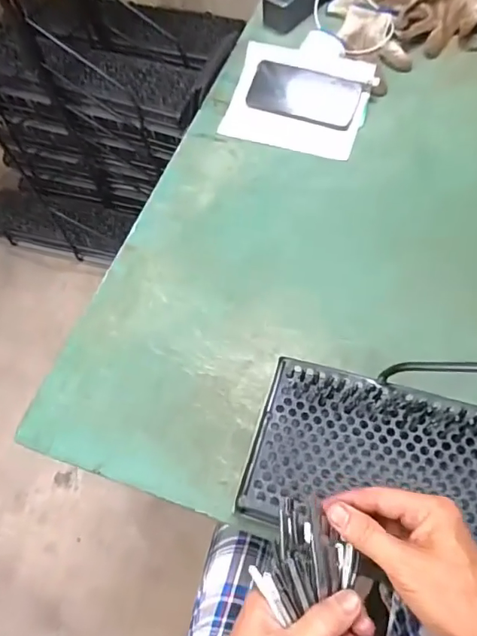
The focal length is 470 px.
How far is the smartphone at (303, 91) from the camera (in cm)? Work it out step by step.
Opposite edges: (251, 81), (357, 108)
Real span across the view ≈ 16.5 cm
Apparent span = √((357 − 251)² + (108 − 81)²) = 109 px
Depth = focal length × real span ÷ apparent span = 470 × 16.5 ÷ 109 = 71.1 cm
